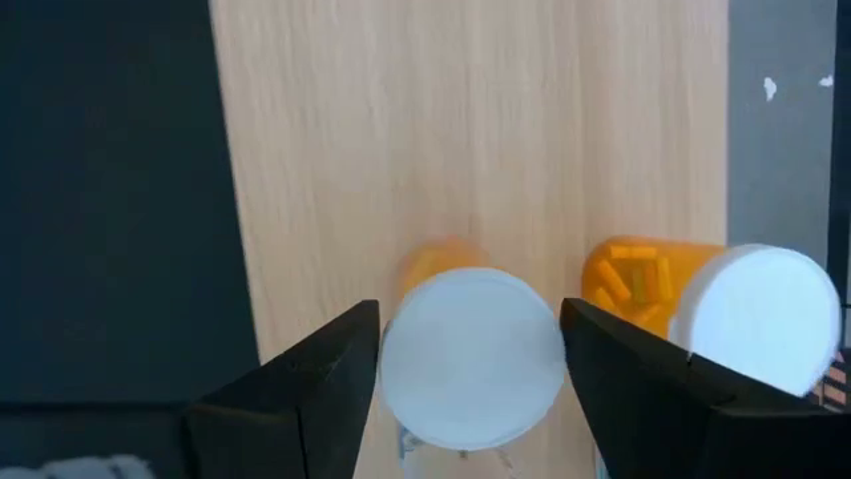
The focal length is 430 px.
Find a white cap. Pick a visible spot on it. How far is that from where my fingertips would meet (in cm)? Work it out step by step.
Where the fingertips would meet: at (469, 315), depth ≈ 10.9 cm
White cap: at (471, 363), depth ≈ 10.0 cm
Ahead = object depth − fingertip depth = 10.0 − 10.9 = -0.9 cm
Right of the fingertips ≈ 0.0 cm
Down from the fingertips ≈ 1.0 cm
Distance = √(ahead² + right² + down²) = √((-0.9)² + 0.0² + 1.0²) = 1.3 cm
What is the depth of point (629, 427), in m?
0.076
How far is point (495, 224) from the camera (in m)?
0.167
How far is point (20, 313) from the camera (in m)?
0.191
